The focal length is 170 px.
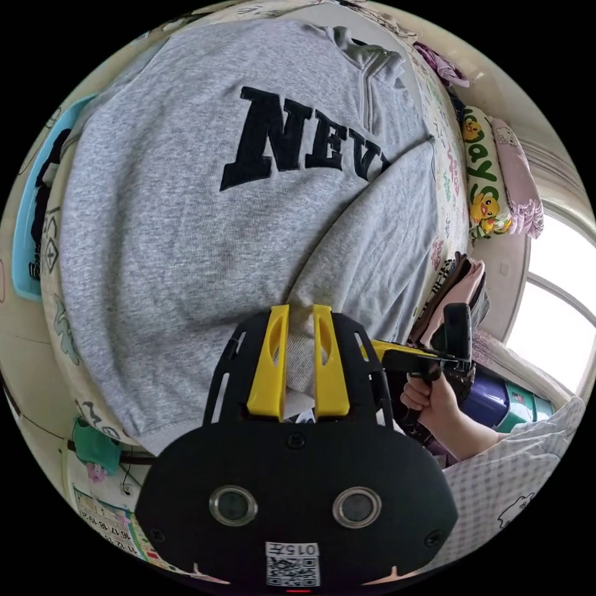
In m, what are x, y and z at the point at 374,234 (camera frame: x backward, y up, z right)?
(-0.225, 0.099, 0.105)

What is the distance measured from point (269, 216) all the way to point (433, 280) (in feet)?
2.018

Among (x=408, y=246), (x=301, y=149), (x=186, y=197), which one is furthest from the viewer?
(x=408, y=246)

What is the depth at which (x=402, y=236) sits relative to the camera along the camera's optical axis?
26.7cm

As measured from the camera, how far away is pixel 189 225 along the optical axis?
116 millimetres

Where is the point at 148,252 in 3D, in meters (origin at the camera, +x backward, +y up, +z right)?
(-0.103, 0.041, -0.121)

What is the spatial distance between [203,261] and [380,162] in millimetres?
284

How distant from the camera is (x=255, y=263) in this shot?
0.159 m

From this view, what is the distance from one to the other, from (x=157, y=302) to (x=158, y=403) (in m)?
0.118

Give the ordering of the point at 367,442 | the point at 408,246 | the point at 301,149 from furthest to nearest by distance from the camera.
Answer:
1. the point at 408,246
2. the point at 301,149
3. the point at 367,442

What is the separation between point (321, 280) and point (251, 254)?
8.2cm

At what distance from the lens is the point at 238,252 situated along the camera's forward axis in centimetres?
14.7

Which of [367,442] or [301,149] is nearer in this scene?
[367,442]

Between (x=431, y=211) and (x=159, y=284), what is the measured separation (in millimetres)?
538

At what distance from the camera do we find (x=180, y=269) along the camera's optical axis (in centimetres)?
12.3

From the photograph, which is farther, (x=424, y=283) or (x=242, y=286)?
(x=424, y=283)

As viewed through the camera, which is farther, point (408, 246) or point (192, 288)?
point (408, 246)

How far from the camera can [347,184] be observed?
0.591ft

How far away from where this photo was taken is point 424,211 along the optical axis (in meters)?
0.304

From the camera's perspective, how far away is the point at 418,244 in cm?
31.7

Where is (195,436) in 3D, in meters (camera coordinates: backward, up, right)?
(-0.044, -0.046, -0.037)

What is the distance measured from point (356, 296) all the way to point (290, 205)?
0.159m

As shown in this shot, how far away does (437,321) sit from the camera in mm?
493
